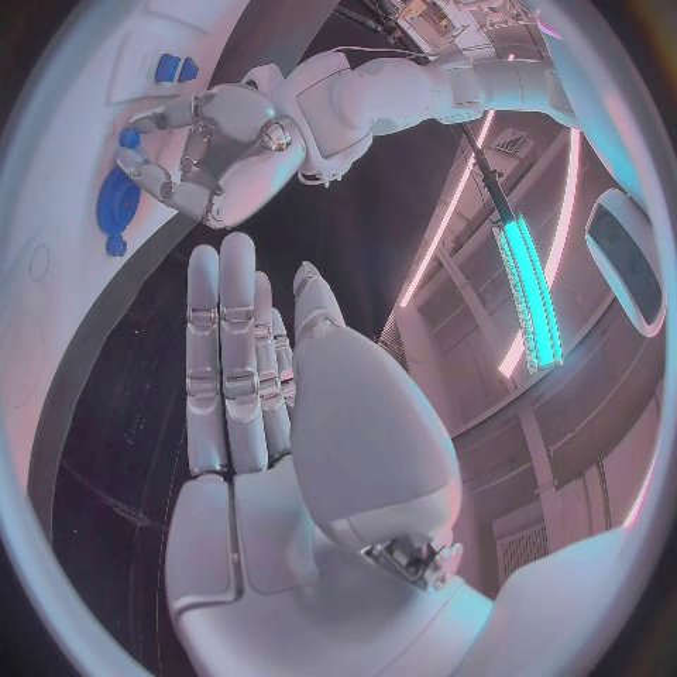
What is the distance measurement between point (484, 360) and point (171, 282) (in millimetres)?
3071

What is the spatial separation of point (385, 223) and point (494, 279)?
242.6 centimetres

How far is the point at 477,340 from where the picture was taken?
215.1cm

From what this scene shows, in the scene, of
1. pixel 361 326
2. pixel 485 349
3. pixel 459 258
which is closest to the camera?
pixel 361 326

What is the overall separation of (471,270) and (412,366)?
6.127 feet

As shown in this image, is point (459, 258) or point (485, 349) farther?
point (459, 258)

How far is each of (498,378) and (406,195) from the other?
213.4 centimetres

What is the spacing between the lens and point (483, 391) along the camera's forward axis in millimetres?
1931

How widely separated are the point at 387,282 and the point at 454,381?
2.01 metres

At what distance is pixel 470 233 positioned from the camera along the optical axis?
2.56 m

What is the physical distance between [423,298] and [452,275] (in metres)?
0.84

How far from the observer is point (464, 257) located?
256.3 cm

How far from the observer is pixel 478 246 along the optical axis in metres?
2.40

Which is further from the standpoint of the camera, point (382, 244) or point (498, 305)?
point (498, 305)

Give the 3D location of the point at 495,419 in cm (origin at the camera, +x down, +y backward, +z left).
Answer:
(62.2, -133.6, -155.1)

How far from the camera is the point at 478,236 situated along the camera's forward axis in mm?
2335

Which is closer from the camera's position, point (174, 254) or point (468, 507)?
point (174, 254)

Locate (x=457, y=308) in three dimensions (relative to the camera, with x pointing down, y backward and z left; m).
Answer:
(-0.355, -2.481, -1.896)

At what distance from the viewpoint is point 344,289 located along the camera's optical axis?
102.4 centimetres

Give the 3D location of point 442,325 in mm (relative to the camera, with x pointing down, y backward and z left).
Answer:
(-155, -2667, -1720)

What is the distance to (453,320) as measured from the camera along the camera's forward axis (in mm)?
2533

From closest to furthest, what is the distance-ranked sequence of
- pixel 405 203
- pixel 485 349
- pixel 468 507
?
pixel 405 203 → pixel 468 507 → pixel 485 349

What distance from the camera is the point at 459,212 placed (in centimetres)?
276.5
